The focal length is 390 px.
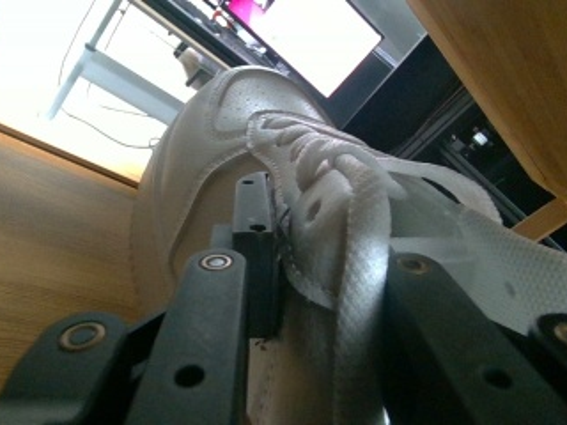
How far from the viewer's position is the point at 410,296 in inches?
2.79

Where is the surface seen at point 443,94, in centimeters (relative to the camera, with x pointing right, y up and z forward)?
(54.2, 40.0, 132.4)

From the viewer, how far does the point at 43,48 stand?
180.8cm

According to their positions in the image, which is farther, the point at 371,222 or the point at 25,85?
the point at 25,85

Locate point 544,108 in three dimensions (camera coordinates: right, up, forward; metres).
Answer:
(0.132, 0.052, 0.198)

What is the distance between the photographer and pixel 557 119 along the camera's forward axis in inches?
7.78

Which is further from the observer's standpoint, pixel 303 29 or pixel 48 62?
pixel 48 62

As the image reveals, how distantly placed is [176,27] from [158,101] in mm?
825

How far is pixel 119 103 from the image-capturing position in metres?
2.159

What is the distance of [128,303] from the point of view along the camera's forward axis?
0.526ft

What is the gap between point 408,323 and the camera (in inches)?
2.61

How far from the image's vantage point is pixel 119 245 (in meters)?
0.179

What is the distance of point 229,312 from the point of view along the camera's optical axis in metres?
0.065

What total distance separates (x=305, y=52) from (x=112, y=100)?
1227mm

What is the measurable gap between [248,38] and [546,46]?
1500mm

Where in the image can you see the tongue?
(530, 280)

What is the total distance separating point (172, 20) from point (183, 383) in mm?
996

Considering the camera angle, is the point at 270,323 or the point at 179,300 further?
the point at 270,323
